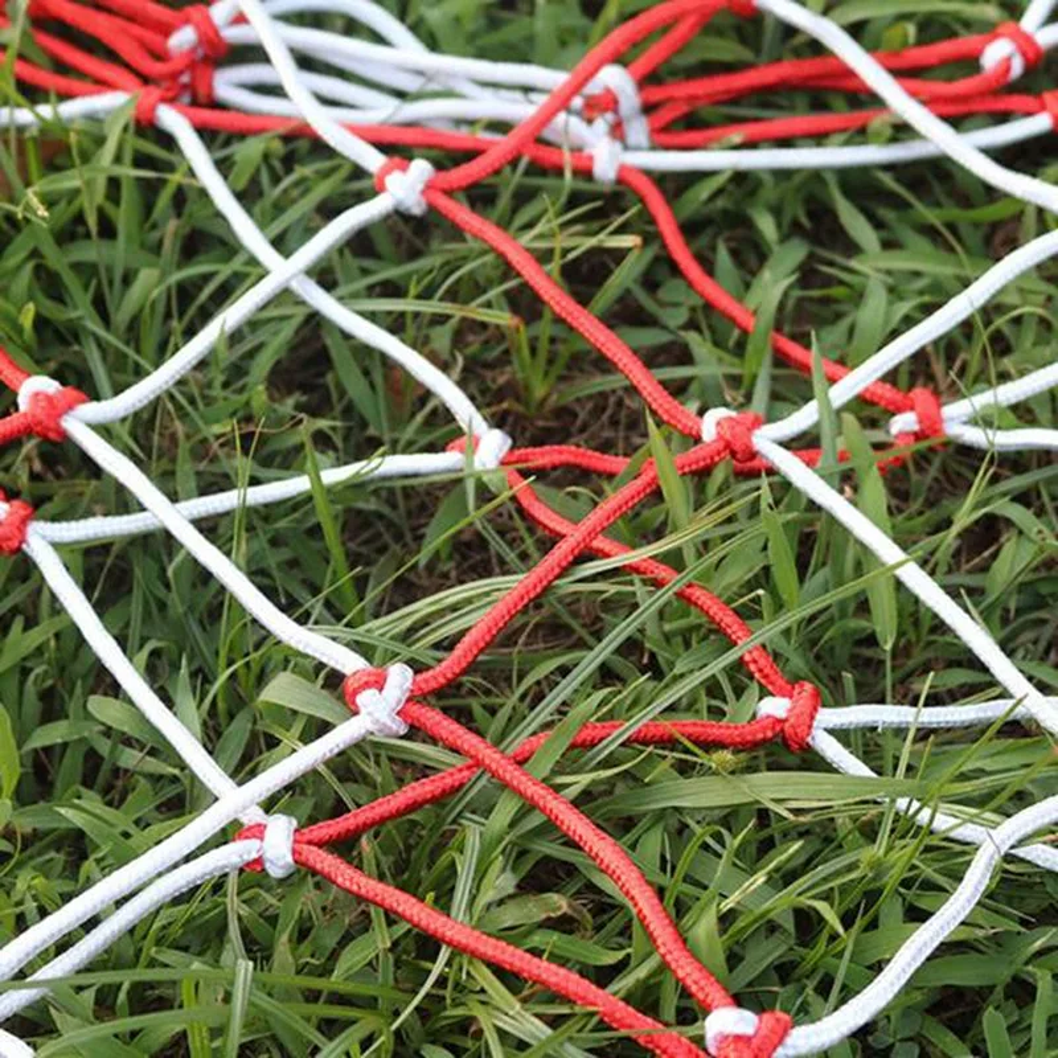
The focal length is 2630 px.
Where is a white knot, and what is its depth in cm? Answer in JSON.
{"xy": [626, 105], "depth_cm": 74.2}
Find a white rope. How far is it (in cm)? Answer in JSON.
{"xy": [251, 496], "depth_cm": 68.3}
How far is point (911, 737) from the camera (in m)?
0.638
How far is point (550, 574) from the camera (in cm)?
65.7
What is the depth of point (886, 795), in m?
0.626
